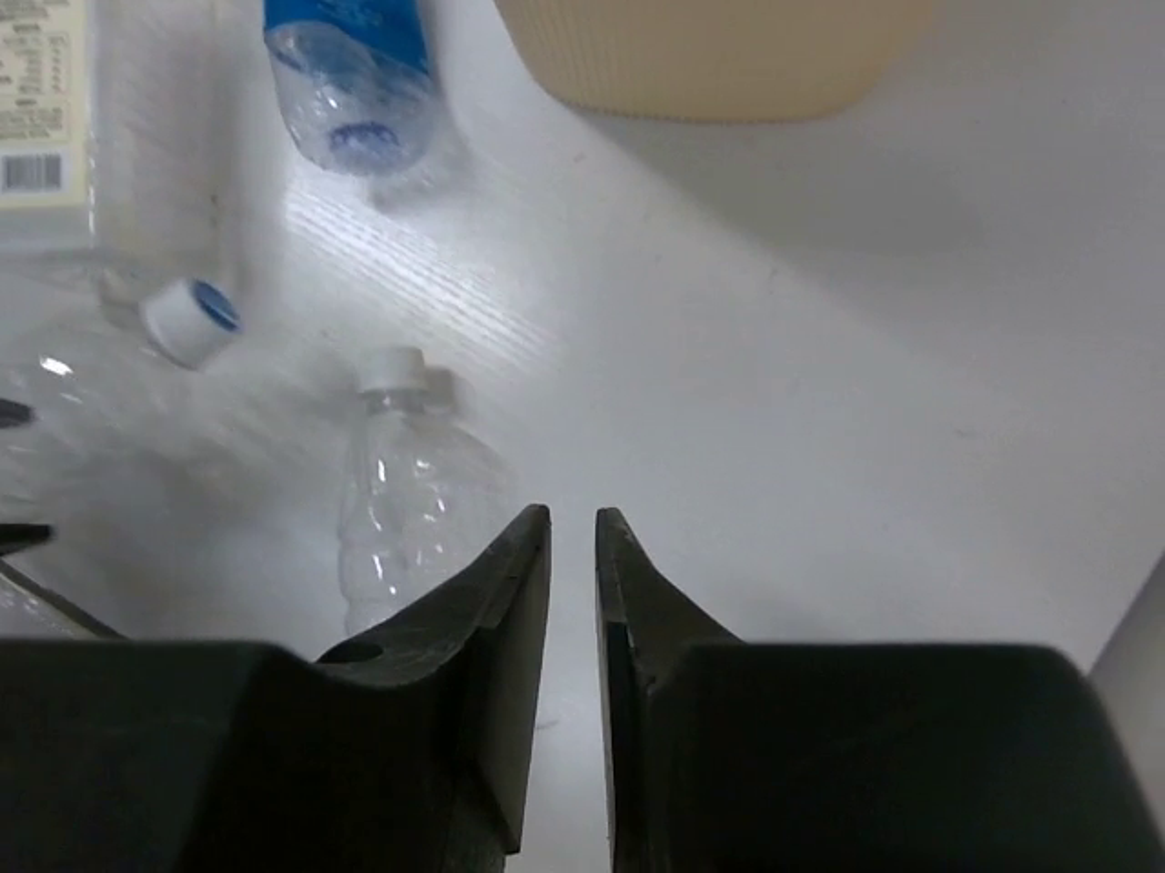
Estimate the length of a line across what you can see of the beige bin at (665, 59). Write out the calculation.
True size: about 16.4 cm
Edges: (525, 60), (891, 60)
Apparent size = 891 - 525 = 366 px
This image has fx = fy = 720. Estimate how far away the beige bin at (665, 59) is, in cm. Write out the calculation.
Distance = focal length * true size / apparent size = 720 * 16.4 / 366 = 32.3 cm
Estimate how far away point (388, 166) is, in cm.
35.5
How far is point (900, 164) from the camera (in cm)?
35.6
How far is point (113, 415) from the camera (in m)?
0.381
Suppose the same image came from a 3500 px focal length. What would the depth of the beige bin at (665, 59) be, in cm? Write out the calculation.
Distance = focal length * true size / apparent size = 3500 * 16.4 / 366 = 156.8 cm
